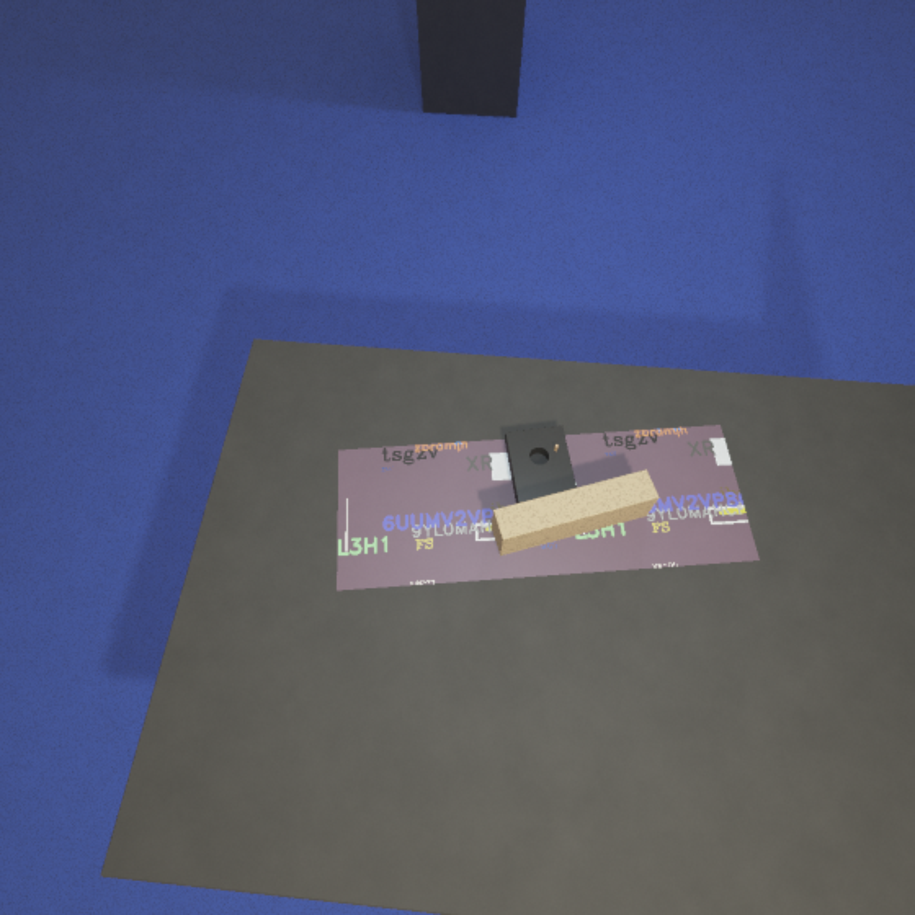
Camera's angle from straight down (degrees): 27
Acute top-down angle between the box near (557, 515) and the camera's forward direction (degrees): 75
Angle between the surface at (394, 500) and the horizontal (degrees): 0
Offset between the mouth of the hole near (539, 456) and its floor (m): 0.019
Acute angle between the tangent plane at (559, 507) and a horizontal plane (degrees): 0
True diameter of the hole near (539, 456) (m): 0.027
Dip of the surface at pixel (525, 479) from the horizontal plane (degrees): 1
